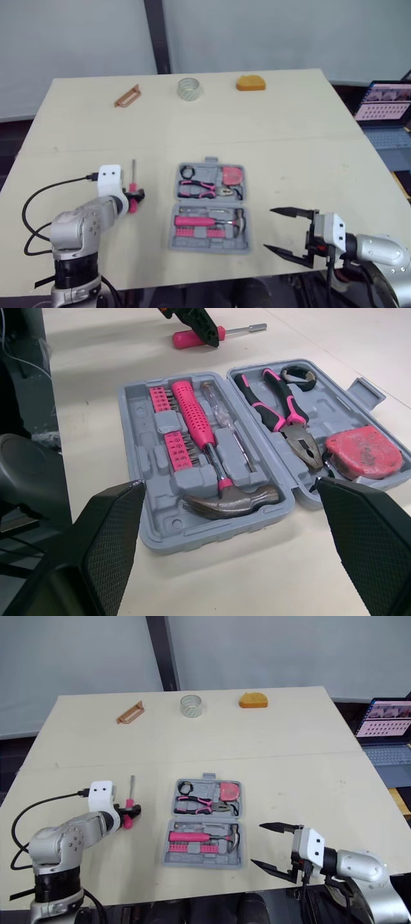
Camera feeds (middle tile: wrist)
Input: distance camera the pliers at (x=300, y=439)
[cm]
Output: Roughly 24.5 cm.
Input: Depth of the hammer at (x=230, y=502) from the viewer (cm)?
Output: Roughly 19.7 cm.
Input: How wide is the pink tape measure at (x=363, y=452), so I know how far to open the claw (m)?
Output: Around 0.060 m across.
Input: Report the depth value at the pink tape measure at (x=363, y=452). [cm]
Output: Close to 22.8 cm.
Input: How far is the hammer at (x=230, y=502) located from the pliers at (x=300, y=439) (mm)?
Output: Roughly 102 mm in a straight line.
